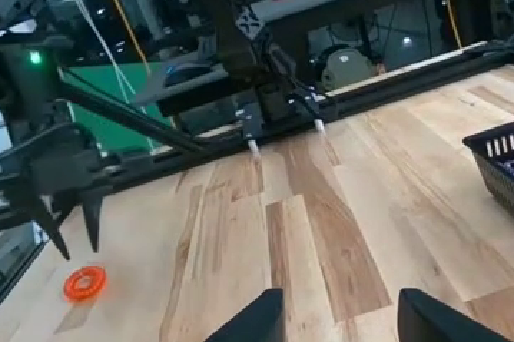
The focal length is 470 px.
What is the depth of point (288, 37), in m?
1.09
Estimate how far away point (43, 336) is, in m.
0.43
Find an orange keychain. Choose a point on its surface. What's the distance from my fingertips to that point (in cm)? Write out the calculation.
Where the fingertips would meet: at (349, 307), depth ≈ 10.9 cm
Orange keychain: at (85, 282), depth ≈ 49.7 cm
Ahead = object depth − fingertip depth = 49.7 − 10.9 = 38.8 cm
Right of the fingertips ≈ -24.5 cm
Down from the fingertips ≈ 3.9 cm
Distance = √(ahead² + right² + down²) = √(38.8² + (-24.5)² + 3.9²) = 46.1 cm
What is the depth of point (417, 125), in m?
0.61
